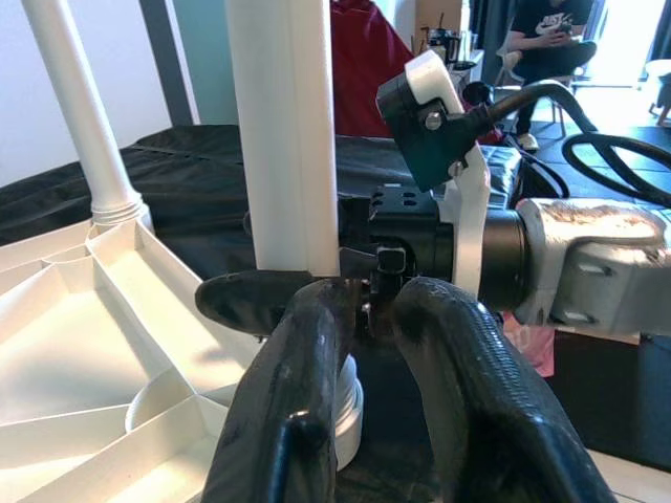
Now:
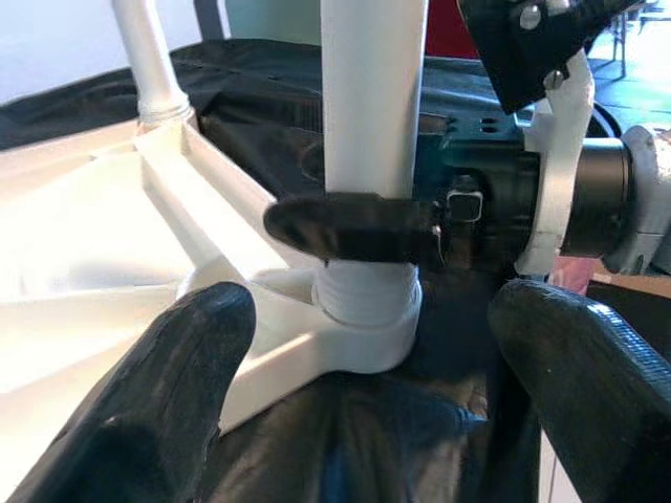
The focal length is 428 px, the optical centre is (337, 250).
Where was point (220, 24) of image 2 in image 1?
[189, 110]
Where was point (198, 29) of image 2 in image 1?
[168, 115]
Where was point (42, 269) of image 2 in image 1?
out of view
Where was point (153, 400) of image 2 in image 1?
on the gripper
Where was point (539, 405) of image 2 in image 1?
on the gripper
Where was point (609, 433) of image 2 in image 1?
on the gripper
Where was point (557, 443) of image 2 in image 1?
on the gripper
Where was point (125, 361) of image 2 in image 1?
on the gripper
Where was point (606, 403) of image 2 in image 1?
on the gripper
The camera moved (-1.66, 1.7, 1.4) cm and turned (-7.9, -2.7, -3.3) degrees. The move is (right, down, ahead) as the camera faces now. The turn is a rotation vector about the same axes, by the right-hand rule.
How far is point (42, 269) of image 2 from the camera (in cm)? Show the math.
In image 1: out of view, so can't triangulate
Depth ≈ 26.8 cm
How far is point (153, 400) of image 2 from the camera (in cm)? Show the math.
In image 1: it moves with the camera, so can't triangulate
Depth ≈ 6.1 cm
